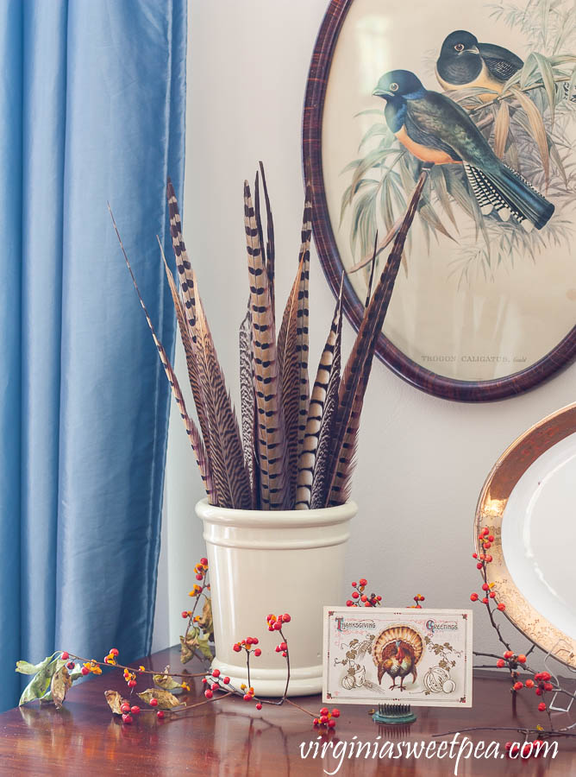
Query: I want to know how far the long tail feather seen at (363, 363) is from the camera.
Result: around 119.7 cm
